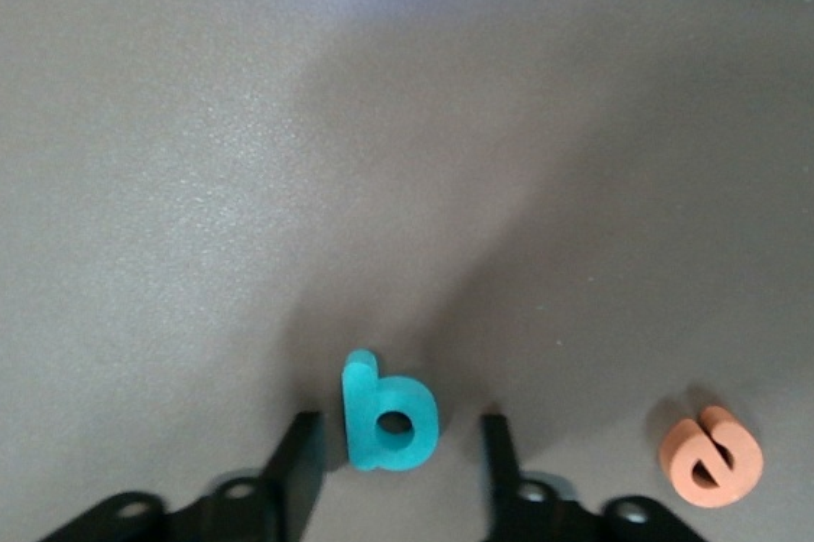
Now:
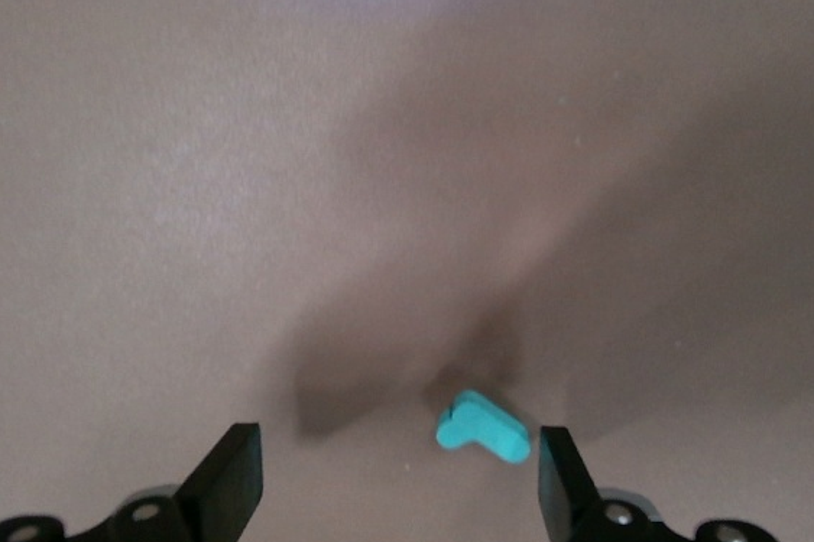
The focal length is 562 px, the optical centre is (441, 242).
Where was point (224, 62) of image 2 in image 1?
[204, 303]
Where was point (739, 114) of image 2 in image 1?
[716, 304]
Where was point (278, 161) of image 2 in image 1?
[267, 388]
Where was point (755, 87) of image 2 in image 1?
[729, 278]
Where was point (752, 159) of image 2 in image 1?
[733, 343]
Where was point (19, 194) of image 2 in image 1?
[12, 440]
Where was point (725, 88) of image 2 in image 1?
[700, 282]
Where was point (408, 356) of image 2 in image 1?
out of view
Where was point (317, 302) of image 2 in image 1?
[321, 511]
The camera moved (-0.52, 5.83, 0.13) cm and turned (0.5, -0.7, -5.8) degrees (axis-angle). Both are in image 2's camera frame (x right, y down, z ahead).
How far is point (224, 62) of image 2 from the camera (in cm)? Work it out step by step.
Match in image 1: (204, 303)
Lens distortion: small
With the camera's turn undone = (204, 303) rotated by (-0.5, 0.7, 5.8) degrees = (207, 284)
Parallax in y = 284 - 62 = 222 px
Pixels from centre = 284 - 242 = 42 px
Depth = (focal length * move down - pixels from centre * move ahead) / parallax = (562 * 5.83 - 42 * 0.13) / 222 = (3276.46 - 5.46) / 222 = 3271 / 222 = 14.7 cm
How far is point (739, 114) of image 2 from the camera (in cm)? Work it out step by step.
Match in image 1: (716, 304)
Lens distortion: small
With the camera's turn undone = (716, 304) rotated by (-0.5, 0.7, 5.8) degrees = (717, 337)
Parallax in y = 337 - 114 = 223 px
Pixels from centre = 337 - 242 = 95 px
Depth = (focal length * move down - pixels from centre * move ahead) / parallax = (562 * 5.83 - 95 * 0.13) / 223 = (3276.46 - 12.35) / 223 = 3264.11 / 223 = 14.6 cm
